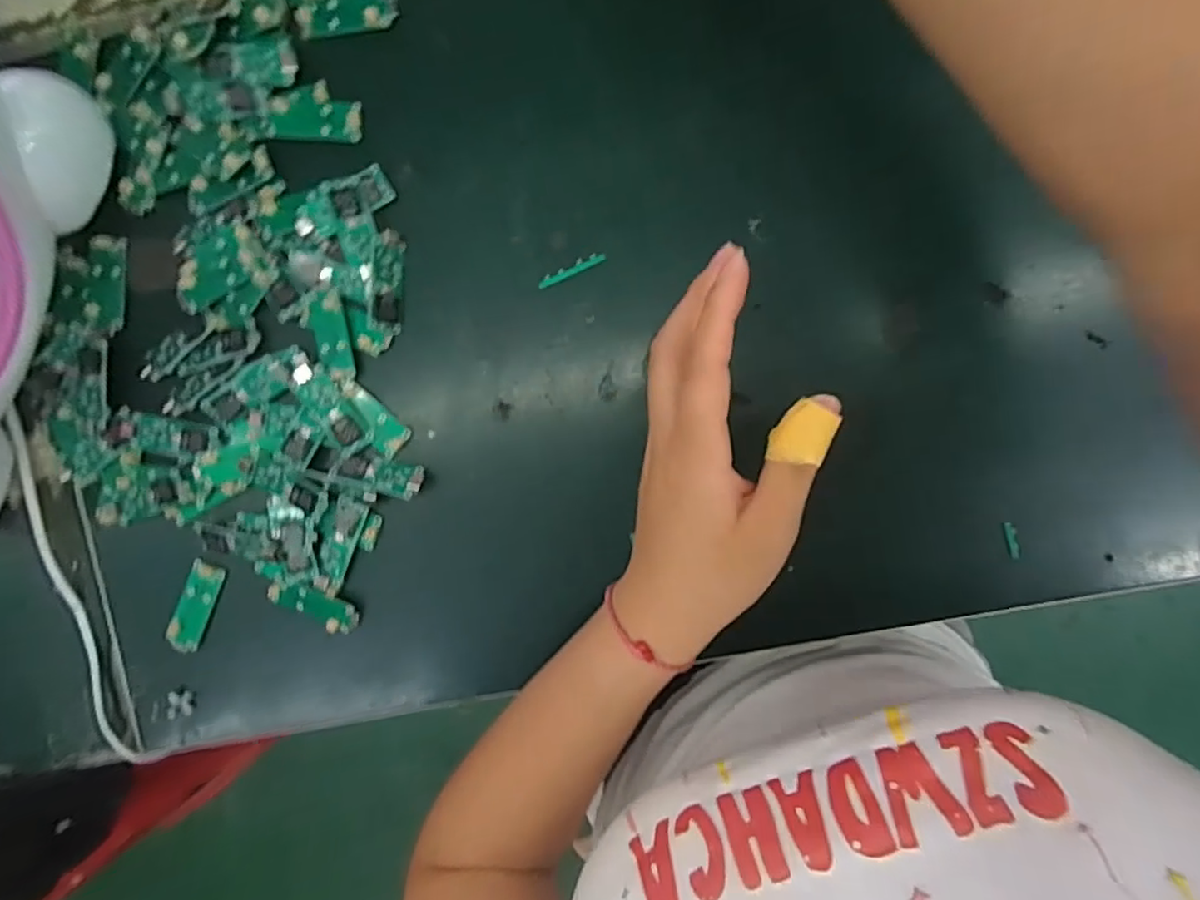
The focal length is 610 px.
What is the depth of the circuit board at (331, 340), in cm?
32.5
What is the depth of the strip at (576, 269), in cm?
32.2
